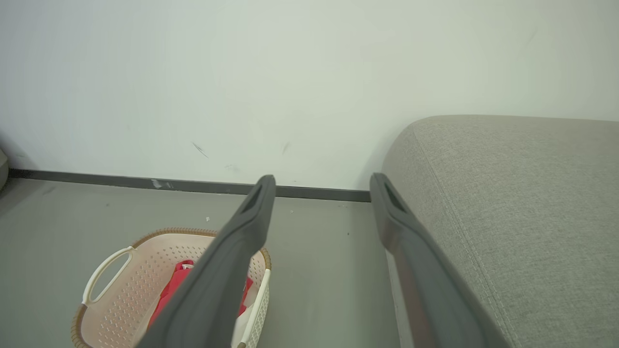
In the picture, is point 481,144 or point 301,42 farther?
point 301,42

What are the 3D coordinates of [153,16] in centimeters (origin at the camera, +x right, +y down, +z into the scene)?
(-32.8, -32.4, 49.2)

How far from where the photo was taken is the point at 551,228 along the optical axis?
9.02 inches

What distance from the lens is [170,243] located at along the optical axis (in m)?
0.514

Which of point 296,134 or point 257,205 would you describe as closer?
point 257,205

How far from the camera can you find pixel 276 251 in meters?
0.639

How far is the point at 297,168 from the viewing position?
2.342 ft

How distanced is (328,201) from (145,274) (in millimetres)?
510

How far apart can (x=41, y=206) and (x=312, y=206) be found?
3.015 ft

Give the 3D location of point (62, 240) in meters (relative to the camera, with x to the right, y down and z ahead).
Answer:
(-0.715, 0.203, 0.663)

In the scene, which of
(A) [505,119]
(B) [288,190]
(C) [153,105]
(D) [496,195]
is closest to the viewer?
(D) [496,195]

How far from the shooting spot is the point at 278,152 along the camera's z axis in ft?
2.240

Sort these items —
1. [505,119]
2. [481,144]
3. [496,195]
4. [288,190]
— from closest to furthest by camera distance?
[496,195]
[481,144]
[505,119]
[288,190]

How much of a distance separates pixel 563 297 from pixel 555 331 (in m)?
0.031

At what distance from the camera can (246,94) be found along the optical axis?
0.581m

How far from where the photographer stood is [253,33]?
0.491 m

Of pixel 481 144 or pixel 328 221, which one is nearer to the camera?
pixel 481 144

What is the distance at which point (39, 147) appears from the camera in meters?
0.787

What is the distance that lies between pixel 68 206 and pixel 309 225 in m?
0.816

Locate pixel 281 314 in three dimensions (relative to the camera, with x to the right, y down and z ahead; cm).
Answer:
(-6.1, 31.0, 51.6)

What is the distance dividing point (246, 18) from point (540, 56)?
0.579 metres

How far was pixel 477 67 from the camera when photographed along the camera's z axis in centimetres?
47.6

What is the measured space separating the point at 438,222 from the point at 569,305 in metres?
0.138
